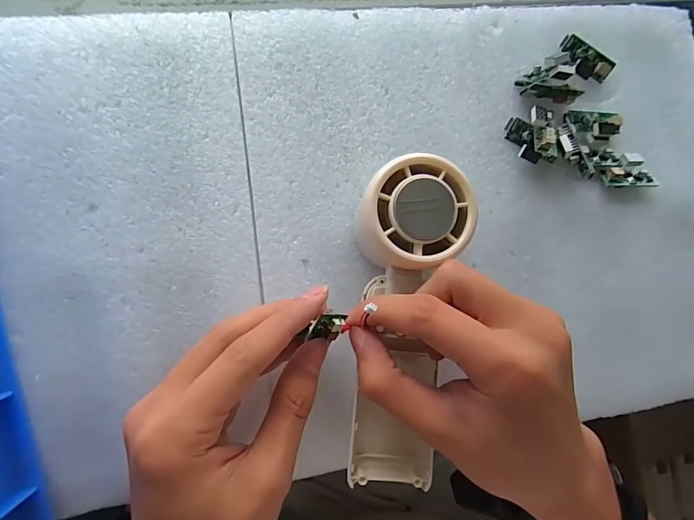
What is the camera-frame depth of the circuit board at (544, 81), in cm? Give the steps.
Opposite edges: (520, 94), (575, 65)
Actual size parallel to the image plane ≈ 4.0 cm
Size in pixels = sqrt((575 - 520)^2 + (94 - 65)^2) = 62 px
Focal length ≈ 390 px
Distance from the camera = focal length * actual size / size in pixels = 390 * 4.0 / 62 = 25.2 cm
